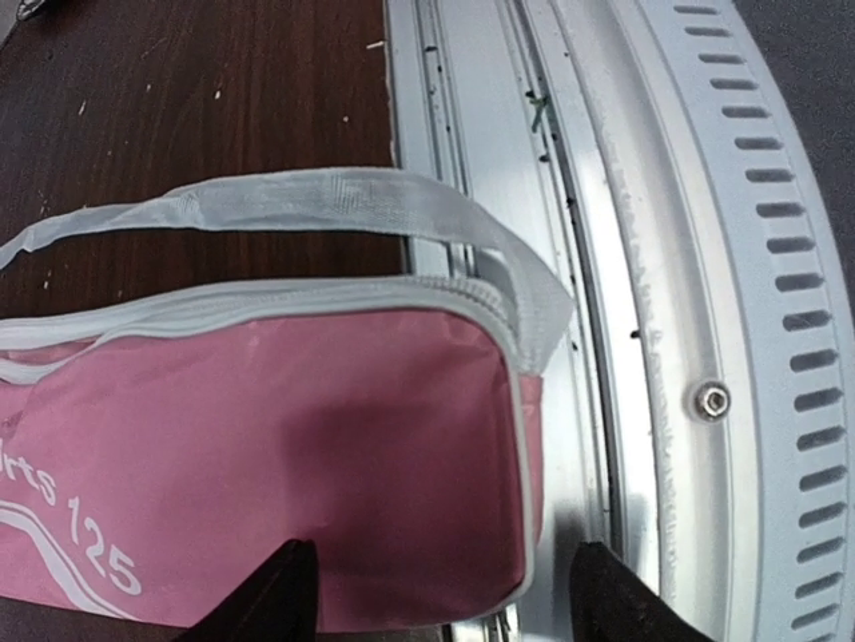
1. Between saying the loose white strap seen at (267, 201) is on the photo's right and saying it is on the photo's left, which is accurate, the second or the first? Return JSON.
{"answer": "the second"}
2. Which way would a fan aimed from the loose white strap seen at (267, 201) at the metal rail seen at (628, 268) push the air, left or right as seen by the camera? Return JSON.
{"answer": "right"}
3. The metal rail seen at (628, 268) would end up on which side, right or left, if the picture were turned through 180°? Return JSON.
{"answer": "left"}
